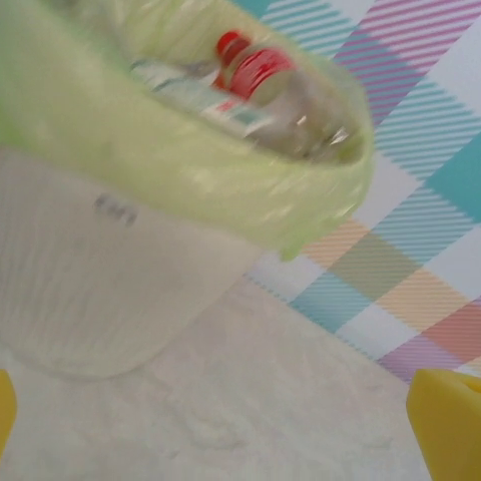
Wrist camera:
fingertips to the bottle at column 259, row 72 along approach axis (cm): 27.0
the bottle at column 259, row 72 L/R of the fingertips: right
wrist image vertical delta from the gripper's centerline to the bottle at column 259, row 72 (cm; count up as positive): 5.7
